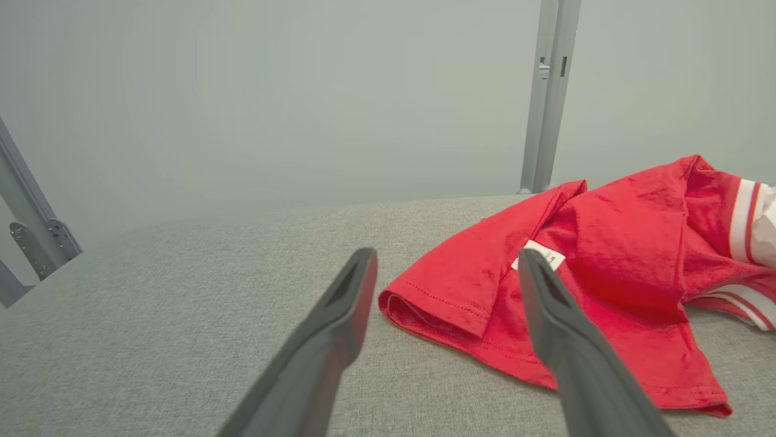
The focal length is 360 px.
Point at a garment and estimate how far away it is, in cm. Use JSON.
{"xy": [684, 236], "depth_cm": 23.2}
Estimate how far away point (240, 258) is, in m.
0.331
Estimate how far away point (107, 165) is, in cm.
64.9
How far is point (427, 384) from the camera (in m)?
0.214
